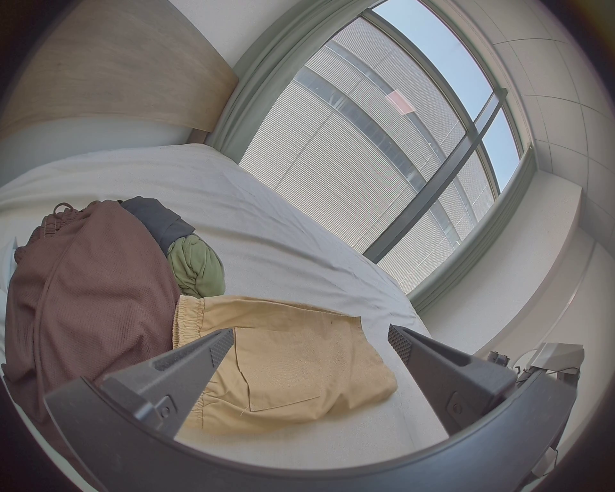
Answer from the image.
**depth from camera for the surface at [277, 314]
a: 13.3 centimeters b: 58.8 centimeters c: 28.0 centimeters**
c

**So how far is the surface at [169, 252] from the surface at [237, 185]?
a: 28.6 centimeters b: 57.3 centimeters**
b

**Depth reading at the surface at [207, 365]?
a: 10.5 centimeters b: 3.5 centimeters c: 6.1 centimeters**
c

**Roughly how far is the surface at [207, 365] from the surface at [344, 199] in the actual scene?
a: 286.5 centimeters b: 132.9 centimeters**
b

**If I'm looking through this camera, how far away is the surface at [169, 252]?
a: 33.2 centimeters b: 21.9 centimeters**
b

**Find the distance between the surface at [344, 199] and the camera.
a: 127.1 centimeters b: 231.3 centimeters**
a

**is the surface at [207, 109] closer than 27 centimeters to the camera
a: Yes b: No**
b

